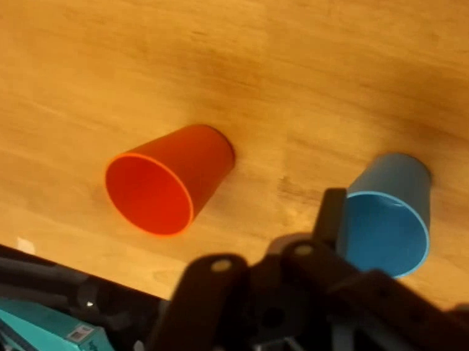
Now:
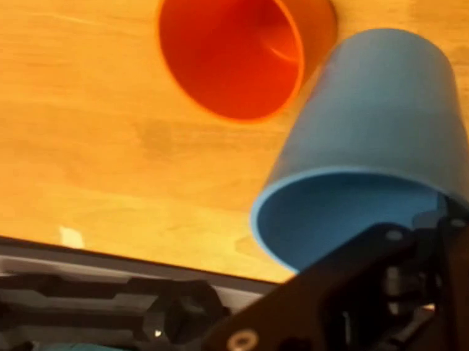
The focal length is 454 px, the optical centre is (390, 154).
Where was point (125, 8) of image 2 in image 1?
[88, 112]
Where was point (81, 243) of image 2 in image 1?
[33, 250]
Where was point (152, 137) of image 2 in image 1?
[98, 194]
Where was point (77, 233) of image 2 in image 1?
[30, 243]
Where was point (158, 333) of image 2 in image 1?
[89, 304]
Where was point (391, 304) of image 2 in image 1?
on the gripper
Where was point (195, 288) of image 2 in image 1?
hidden
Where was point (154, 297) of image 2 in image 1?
hidden
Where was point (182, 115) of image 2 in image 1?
hidden
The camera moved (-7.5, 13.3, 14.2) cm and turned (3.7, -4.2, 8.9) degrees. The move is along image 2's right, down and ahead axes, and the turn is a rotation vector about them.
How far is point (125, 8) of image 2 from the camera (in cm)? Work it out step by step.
Same point in image 1: (88, 112)
Lens distortion: small
Corrected for the turn = (88, 112) rotated by (-3.7, 4.2, -8.9) degrees = (133, 185)
Shift in y = 185 − 8 = 177 px
Pixels from centre = 185 − 154 = 31 px
Depth = (focal length × move down − pixels from centre × move ahead) ÷ shift = (454 × 13.3 − 31 × 14.2) ÷ 177 = (6038.2 − 440.2) ÷ 177 = 5598 ÷ 177 = 31.6 cm
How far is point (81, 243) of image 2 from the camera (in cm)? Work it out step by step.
Same point in image 1: (33, 250)
Lens distortion: small
Corrected for the turn = (33, 250) rotated by (-3.7, 4.2, -8.9) degrees = (98, 325)
Shift in y = 325 − 243 = 82 px
Pixels from centre = 325 − 154 = 171 px
Depth = (focal length × move down − pixels from centre × move ahead) ÷ shift = (454 × 13.3 − 171 × 14.2) ÷ 82 = (6038.2 − 2428.2) ÷ 82 = 3610 ÷ 82 = 44.0 cm
